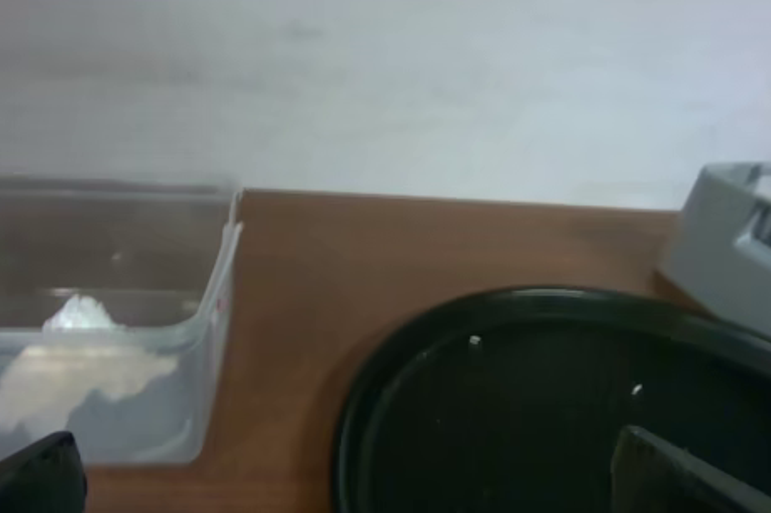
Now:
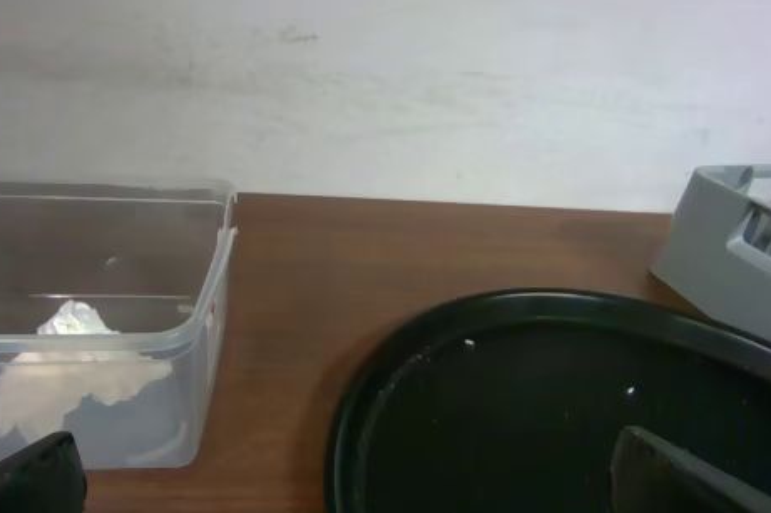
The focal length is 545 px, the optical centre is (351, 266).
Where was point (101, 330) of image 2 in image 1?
[106, 324]
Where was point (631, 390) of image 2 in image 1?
[638, 388]
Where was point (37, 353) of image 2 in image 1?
[43, 348]
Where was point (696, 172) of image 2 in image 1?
[704, 170]
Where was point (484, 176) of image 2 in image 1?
[489, 173]
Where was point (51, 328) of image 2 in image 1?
[56, 322]
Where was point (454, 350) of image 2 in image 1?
[459, 347]
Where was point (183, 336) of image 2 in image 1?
[188, 332]
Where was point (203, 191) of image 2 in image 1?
[208, 187]
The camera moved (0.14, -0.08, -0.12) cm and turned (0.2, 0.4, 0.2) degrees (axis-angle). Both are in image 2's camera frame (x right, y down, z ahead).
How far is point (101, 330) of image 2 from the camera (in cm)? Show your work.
Match in image 1: (106, 324)
Lens distortion: small
Corrected for the turn = (106, 324) rotated by (-0.2, -0.4, -0.2) degrees = (102, 327)
Shift in y = 327 − 330 = -3 px, too small to triangulate
Estimated depth ≈ 32.2 cm
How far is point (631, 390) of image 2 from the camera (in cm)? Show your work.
Match in image 1: (638, 388)
Lens distortion: small
Corrected for the turn = (638, 388) rotated by (-0.2, -0.4, -0.2) degrees = (634, 389)
Shift in x = 634 − 631 = 3 px, too small to triangulate
Estimated depth ≈ 36.2 cm
